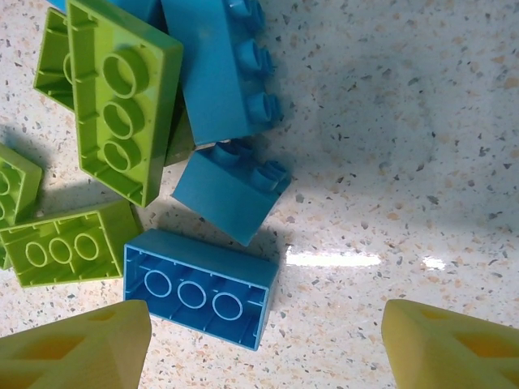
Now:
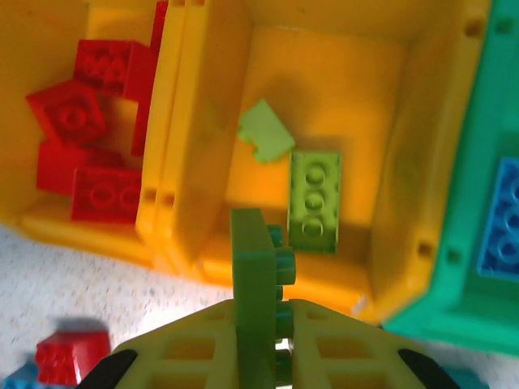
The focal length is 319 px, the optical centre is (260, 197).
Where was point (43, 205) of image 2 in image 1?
out of view
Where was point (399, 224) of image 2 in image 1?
out of view
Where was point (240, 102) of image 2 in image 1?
out of view
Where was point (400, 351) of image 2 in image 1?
on the gripper
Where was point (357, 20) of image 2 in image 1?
out of view
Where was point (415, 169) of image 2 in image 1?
out of view
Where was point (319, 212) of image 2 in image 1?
out of view
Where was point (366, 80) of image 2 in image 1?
out of view
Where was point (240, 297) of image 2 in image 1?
moved
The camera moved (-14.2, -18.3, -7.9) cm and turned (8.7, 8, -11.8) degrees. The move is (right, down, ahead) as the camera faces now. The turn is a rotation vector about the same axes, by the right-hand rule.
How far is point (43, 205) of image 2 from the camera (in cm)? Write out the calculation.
Match in image 1: out of view, so can't triangulate
Estimated depth ≈ 20.7 cm
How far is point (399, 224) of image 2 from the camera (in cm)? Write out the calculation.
Match in image 1: out of view, so can't triangulate
Estimated depth ≈ 15.2 cm
